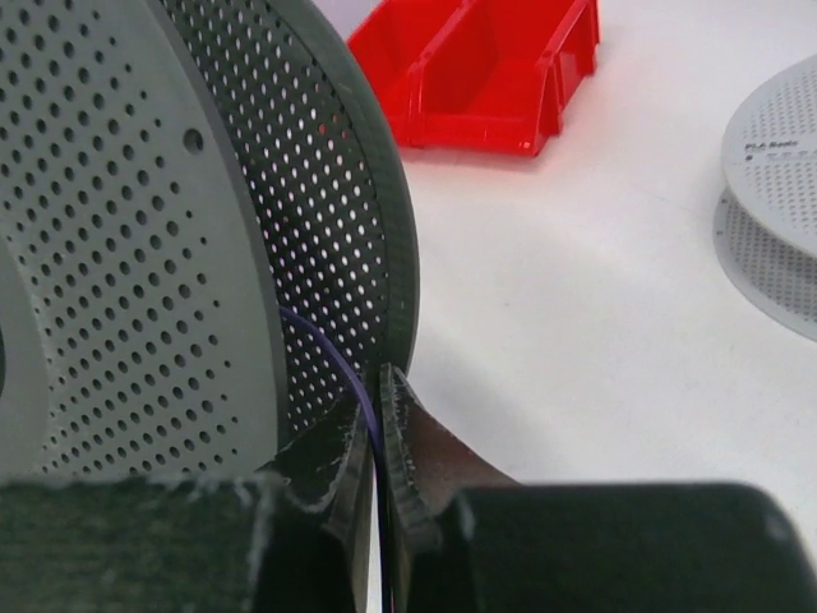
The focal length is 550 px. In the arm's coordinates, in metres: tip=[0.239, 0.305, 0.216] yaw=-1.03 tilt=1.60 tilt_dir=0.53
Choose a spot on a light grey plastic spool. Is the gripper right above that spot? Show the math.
Light grey plastic spool: at (29, 118)
Spot straight below the gripper: (377, 377)
Gap right in the image: about -0.043 m
Gap up in the image: about 0.021 m
Image right, in the arm's axes = (cos(yaw), sin(yaw)) = (cos(-1.03), sin(-1.03)) = (0.515, -0.857)
Image up, in the arm's axes = (-sin(yaw), cos(yaw)) = (0.857, 0.515)
Move = gap right * image right + gap up * image up = -0.043 * (0.515, -0.857) + 0.021 * (0.857, 0.515) = (-0.004, 0.048) m
Target = tip + move = (0.239, 0.305) + (-0.004, 0.048) = (0.235, 0.353) m
Length of the move = sqrt((-0.004)^2 + 0.048^2) = 0.048 m
Lined up (within 0.02 m)? 0.048 >= 0.02, so no
